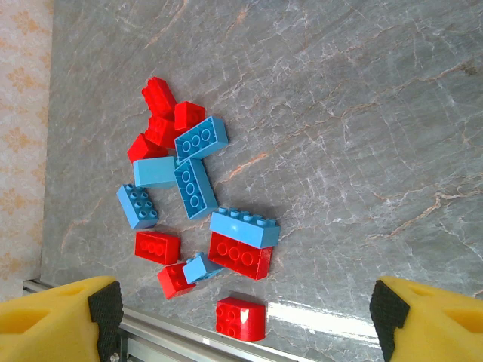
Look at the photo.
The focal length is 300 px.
To be level with the light blue four-stud brick located at 153,173, the gripper must still advance 255 mm.
Aiming the tool tip at the red lego located at 240,318 without moving forward requires 5 mm to the left and 175 mm down.
The sideways correction needed to align the end effector with the light blue six-stud lego located at 138,207 is 139 mm to the left.
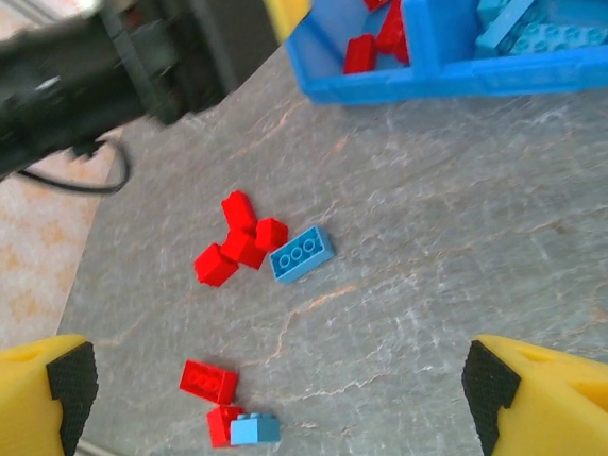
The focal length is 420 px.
To be level with the blue brick located at 307,251, the gripper must still advance 285 mm.
Aiming the tool tip at the blue lego located at 255,428 without moving forward requires 20 mm to the left and 271 mm down.
The sideways correction needed to align the end effector with the blue brick located at 307,251 is 30 mm to the right.
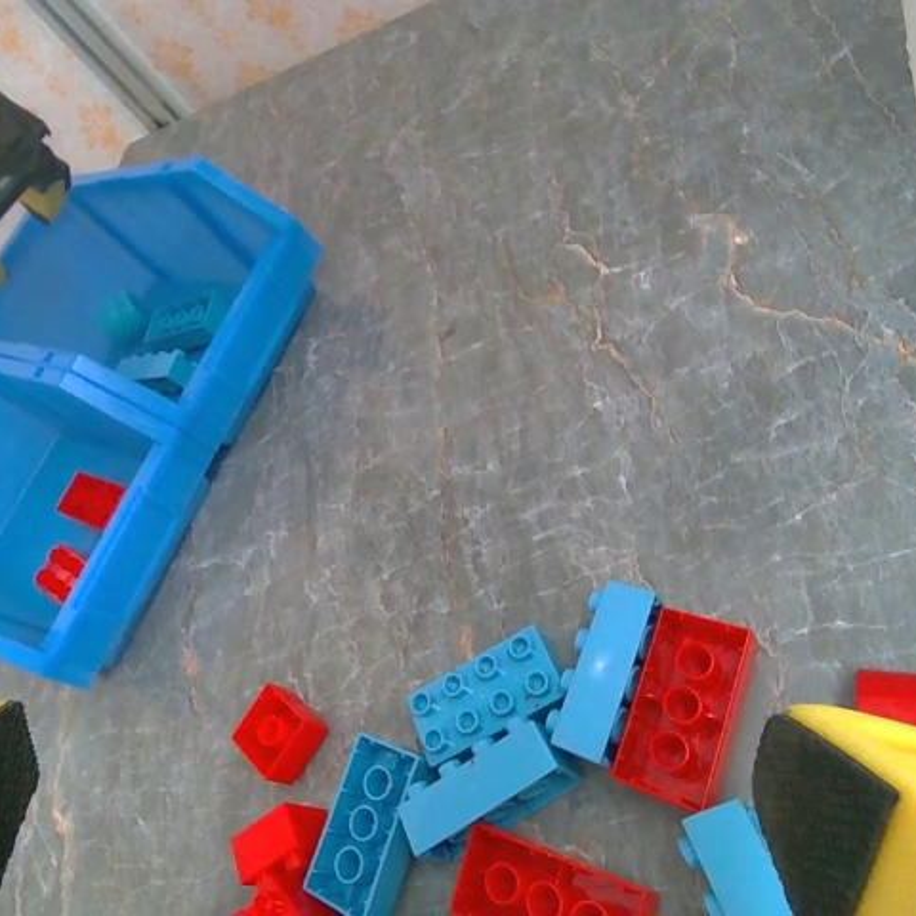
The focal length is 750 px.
To be level with the small blue brick located at 512,682, the gripper must still advance 161 mm.
The sideways correction needed to align the end effector with the small blue brick located at 512,682 is 47 mm to the right.
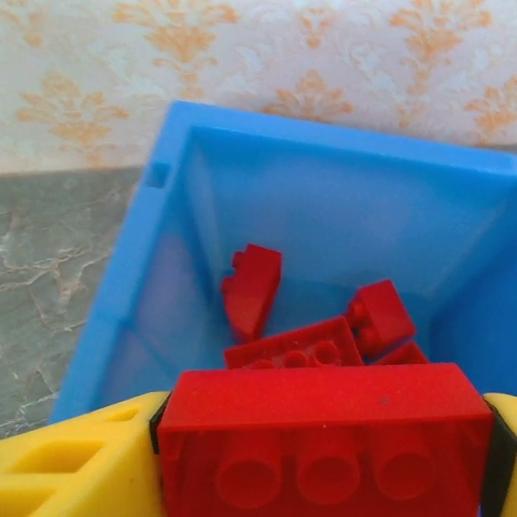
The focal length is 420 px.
The sideways correction needed to align the end effector with the red lego located at 350,441 is 4 mm to the right.
